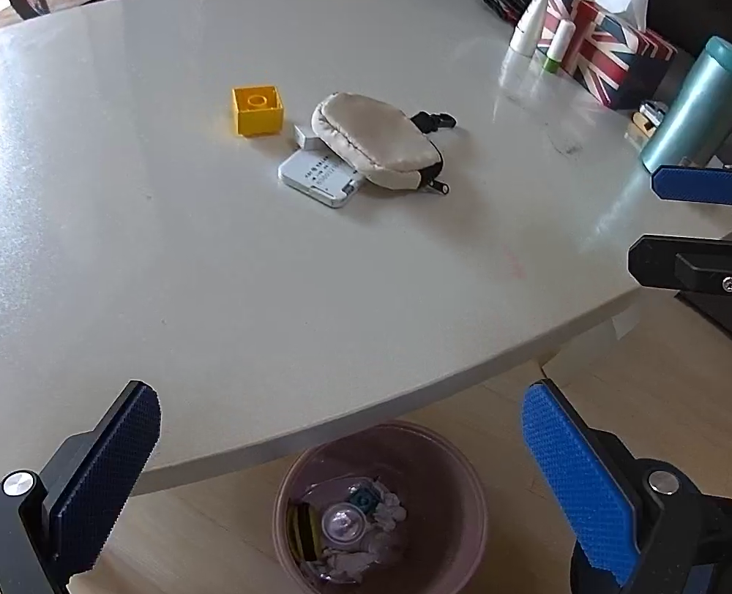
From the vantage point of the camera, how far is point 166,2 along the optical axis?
403mm

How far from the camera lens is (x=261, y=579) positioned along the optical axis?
0.512 m

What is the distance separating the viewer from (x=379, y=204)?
277 millimetres

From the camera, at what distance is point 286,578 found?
0.520 metres

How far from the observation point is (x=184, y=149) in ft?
0.897

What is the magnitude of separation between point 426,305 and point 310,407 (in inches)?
3.34

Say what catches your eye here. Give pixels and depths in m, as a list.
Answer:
- yellow block (255, 110): 0.279 m
- pink waste bin (381, 521): 0.558 m
- teal bottle (697, 104): 0.300 m
- white table (81, 237): 0.221 m
- cream pouch (381, 140): 0.272 m
- flag-print tissue box (600, 42): 0.405 m

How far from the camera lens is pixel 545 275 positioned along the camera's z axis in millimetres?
272

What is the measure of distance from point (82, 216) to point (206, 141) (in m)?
0.100

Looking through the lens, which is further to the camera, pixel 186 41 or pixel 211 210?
pixel 186 41

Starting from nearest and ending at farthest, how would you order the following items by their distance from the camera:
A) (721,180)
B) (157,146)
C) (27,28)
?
(721,180)
(157,146)
(27,28)

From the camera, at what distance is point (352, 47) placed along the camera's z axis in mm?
391

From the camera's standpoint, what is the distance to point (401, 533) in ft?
1.835

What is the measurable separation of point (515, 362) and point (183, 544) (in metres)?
0.520

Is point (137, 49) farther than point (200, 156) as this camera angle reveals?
Yes

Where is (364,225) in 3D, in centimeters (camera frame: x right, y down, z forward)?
(-0.1, -4.2, 26.5)

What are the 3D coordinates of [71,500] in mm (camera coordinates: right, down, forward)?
(-53, 39, 64)

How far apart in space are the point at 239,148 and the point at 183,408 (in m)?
0.179
